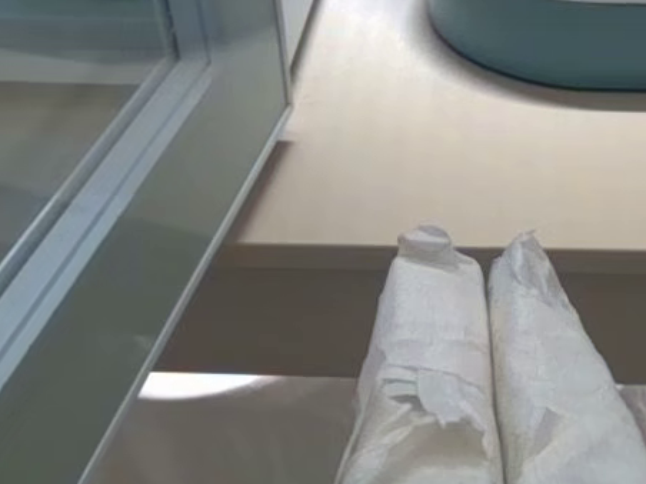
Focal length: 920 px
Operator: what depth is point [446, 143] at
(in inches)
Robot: 19.1 in or so.
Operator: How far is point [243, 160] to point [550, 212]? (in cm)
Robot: My estimate is 14.8 cm.
